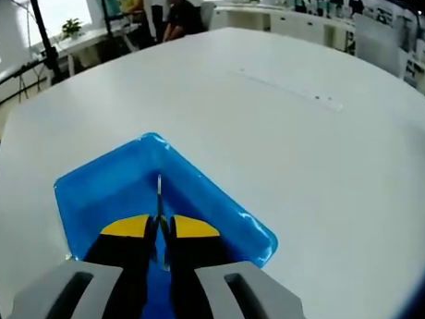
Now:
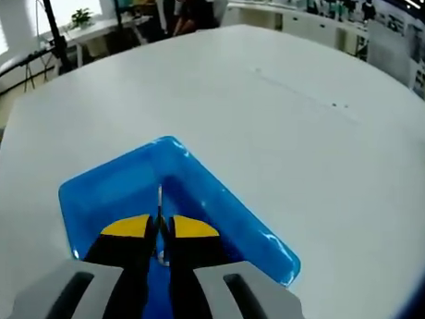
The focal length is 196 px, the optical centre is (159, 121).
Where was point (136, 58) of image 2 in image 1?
[126, 64]
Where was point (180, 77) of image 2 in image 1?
[167, 80]
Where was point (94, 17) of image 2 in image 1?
[84, 26]
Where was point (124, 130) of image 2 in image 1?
[114, 133]
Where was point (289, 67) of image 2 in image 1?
[274, 65]
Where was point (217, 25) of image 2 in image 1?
[205, 29]
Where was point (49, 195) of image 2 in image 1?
[46, 192]
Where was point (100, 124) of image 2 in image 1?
[91, 128]
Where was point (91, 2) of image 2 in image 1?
[80, 12]
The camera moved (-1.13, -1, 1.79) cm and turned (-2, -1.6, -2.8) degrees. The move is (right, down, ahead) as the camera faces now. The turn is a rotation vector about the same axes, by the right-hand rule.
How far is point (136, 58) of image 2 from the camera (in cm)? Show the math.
Match in image 1: (126, 64)
Lens distortion: small
With the camera's turn undone = (126, 64) rotated by (2, 1.6, 2.8) degrees = (134, 55)
Disparity in y = 55 - 58 = -3 px, too small to triangulate
Depth ≈ 61.2 cm
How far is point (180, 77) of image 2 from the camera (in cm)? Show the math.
Match in image 1: (167, 80)
Lens distortion: small
With the camera's turn undone = (167, 80) rotated by (2, 1.6, 2.8) degrees = (175, 73)
Disparity in x = 175 - 180 = -5 px, too small to triangulate
Depth ≈ 43.3 cm
